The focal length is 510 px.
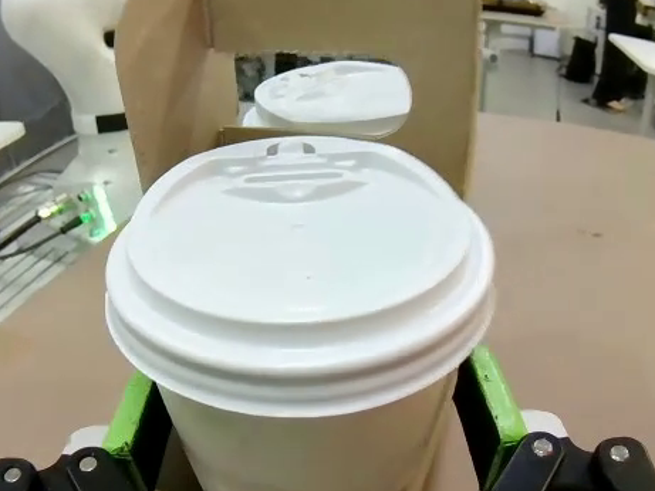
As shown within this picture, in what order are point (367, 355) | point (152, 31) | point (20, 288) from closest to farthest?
point (367, 355), point (152, 31), point (20, 288)

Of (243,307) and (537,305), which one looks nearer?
(243,307)

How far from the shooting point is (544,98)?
3623 millimetres

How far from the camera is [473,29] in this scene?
0.13 metres

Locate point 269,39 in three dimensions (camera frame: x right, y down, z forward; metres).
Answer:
(-0.017, -0.063, 0.149)

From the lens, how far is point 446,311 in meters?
0.08

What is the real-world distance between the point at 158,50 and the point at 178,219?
0.07 metres

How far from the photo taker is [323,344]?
78mm

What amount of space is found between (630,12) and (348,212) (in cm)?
436.2

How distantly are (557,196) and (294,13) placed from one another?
42.3 cm

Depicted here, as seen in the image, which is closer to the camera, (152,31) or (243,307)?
(243,307)

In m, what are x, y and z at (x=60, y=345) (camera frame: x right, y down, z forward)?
(-0.183, 0.071, 0.320)

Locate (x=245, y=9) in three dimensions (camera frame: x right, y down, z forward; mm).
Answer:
(-24, -72, 146)

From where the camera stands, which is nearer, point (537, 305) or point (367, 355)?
point (367, 355)

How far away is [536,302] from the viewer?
0.35 meters

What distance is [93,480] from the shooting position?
87mm

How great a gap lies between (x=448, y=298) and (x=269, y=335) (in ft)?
0.10

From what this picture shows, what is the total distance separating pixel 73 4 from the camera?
1.689ft

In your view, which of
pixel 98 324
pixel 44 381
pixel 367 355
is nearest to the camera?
pixel 367 355

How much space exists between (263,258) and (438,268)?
0.03 m

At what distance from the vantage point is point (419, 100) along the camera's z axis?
0.15m

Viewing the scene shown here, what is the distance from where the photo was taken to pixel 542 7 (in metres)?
1.71

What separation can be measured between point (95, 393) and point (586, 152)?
59.1cm
